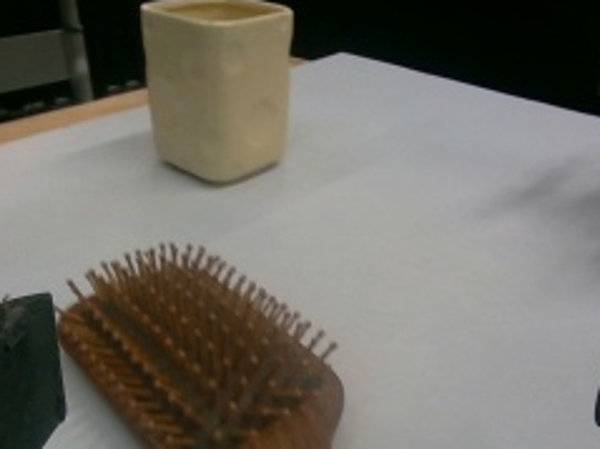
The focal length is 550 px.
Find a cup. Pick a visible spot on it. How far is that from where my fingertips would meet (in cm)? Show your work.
Where the fingertips would meet: pixel (325, 332), depth ≈ 11.4 cm
Cup: pixel (217, 38), depth ≈ 33.2 cm
Ahead = object depth - fingertip depth = 33.2 - 11.4 = 21.8 cm
Right of the fingertips ≈ -4.7 cm
Down from the fingertips ≈ -16.5 cm
Distance = sqrt(ahead^2 + right^2 + down^2) = sqrt(21.8^2 + (-4.7)^2 + (-16.5)^2) = 27.7 cm
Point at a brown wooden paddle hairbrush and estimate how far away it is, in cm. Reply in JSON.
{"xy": [184, 339], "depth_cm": 23.0}
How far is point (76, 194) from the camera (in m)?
0.382
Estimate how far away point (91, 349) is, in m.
0.239
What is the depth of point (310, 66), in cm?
64.8
